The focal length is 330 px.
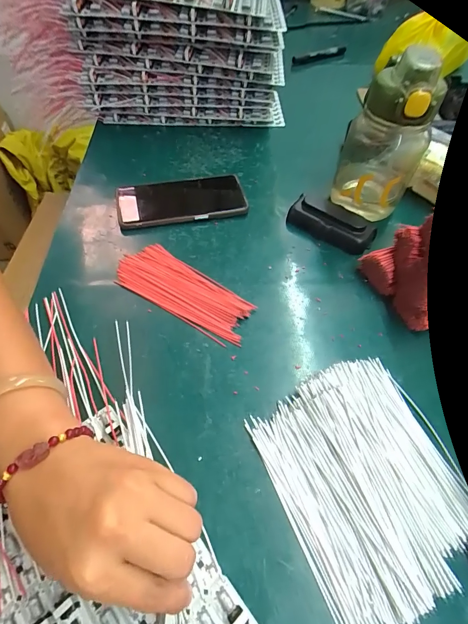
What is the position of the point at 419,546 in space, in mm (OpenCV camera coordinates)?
(126, 160, 226)

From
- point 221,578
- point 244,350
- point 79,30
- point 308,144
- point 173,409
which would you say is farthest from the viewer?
point 308,144

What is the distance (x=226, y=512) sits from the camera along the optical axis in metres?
0.25

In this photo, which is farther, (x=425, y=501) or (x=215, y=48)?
(x=215, y=48)

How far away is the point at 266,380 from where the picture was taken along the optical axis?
1.001 feet

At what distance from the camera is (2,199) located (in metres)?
1.12

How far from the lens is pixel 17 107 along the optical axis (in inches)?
43.94

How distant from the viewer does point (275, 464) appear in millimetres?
261

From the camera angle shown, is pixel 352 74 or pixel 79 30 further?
pixel 352 74

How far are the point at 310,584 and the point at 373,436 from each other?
111 millimetres

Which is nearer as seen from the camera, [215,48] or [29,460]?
[29,460]

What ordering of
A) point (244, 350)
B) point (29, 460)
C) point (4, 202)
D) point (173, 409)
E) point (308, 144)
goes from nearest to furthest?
point (29, 460)
point (173, 409)
point (244, 350)
point (308, 144)
point (4, 202)

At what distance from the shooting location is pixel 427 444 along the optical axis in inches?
10.69

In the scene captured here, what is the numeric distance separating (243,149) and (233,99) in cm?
8.0

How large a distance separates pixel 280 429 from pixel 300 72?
0.68 meters

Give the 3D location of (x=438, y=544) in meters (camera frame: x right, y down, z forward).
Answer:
(0.139, 0.158, 0.226)

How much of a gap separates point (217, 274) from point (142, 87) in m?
0.34

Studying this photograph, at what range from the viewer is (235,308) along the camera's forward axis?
339mm

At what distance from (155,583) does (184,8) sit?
0.58 meters

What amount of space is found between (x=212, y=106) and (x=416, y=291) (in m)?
0.42

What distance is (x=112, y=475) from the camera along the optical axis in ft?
0.62

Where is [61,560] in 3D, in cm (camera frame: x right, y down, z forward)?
(-8.5, 12.2, 16.3)

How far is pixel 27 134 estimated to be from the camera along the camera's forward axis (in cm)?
119.3
